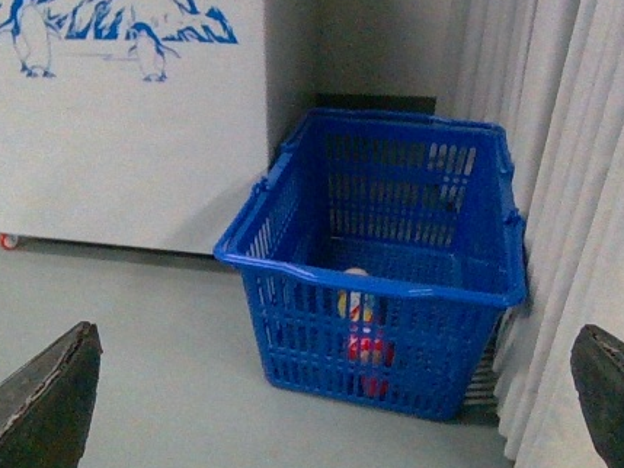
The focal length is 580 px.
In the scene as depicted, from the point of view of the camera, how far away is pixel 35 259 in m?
1.038

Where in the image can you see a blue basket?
(371,275)

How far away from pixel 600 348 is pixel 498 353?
2.359 ft

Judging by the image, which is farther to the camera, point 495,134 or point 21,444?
point 495,134

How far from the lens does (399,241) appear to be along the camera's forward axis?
1059 millimetres

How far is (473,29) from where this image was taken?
3.327 ft

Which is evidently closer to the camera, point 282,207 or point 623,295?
point 623,295

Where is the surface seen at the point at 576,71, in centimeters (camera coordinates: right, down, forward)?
(24.8, -15.3, 54.9)

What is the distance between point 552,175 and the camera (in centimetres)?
59.5

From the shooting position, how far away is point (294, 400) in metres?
0.797

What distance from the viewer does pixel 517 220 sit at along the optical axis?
683 millimetres

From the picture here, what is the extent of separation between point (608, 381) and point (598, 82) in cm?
47.0

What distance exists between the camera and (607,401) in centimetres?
9.4

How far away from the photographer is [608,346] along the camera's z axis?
94 mm

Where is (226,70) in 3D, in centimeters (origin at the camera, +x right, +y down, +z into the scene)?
(-11.6, -22.0, 76.7)

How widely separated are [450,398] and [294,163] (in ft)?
1.274

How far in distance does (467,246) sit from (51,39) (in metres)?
0.677
